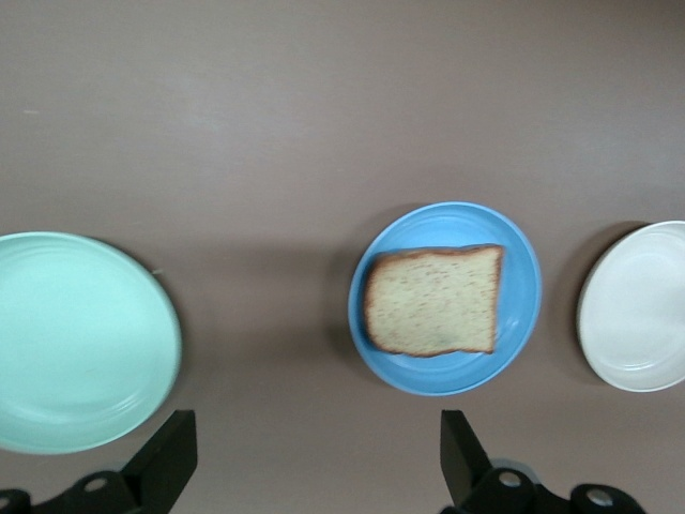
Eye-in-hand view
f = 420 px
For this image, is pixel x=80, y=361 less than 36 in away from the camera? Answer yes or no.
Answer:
Yes
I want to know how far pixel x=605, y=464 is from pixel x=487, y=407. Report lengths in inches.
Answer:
Close to 7.6 in.
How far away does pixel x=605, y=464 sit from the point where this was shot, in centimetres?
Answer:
Looks like 51.8 cm.
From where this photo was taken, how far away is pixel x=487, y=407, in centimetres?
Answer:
It's roughly 47.0 cm from the lens.
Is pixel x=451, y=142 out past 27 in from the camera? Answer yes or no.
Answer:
No
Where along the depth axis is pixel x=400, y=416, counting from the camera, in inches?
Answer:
17.8 in, roughly.
